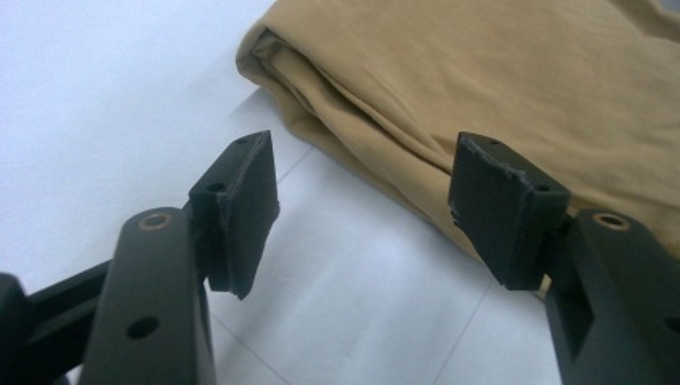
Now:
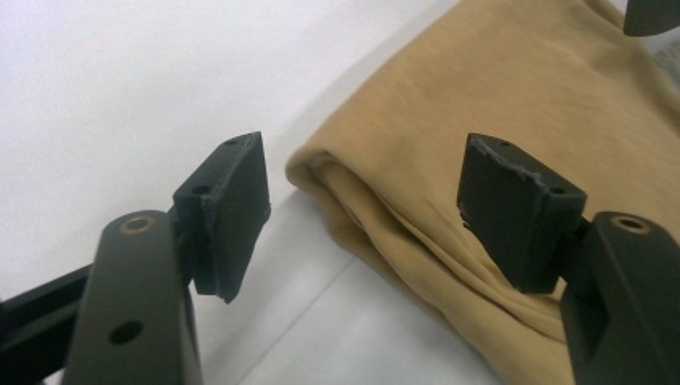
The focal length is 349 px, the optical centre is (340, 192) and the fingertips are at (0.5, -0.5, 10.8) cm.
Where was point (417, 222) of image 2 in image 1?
[356, 89]
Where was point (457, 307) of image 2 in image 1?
[411, 179]
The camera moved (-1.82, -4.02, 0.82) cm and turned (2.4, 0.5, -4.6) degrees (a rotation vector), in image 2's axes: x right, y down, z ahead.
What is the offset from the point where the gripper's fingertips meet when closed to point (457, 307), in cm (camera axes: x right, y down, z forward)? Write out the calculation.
Same point in image 1: (411, 179)
Lens distortion: small
Without the rotation = (411, 179) rotated by (-2.4, -0.5, 4.6) degrees = (408, 199)
Parallax in y = 199 - 307 = -108 px
Pixels from centre = 199 - 192 = 7 px
Depth = (focal length × move down - pixels from centre × move ahead) / parallax = (349 × (-4.02) - 7 × 0.82) / (-108) = (-1402.98 - 5.74) / (-108) = -1408.72 / (-108) = 13.0 cm
Right of the camera = (x - centre x) × depth / focal length = (457 - 340) × 13.0 / 349 = 4.4 cm
Down from the camera = (y - centre y) × depth / focal length = (307 - 192) × 13.0 / 349 = 4.3 cm
Offset = (right, down, depth) - fingertips = (4.4, 4.3, 13.0) - (0.5, -0.5, 10.8) = (3.9, 4.8, 2.2) cm
Would the fingertips close on that exact spot? no
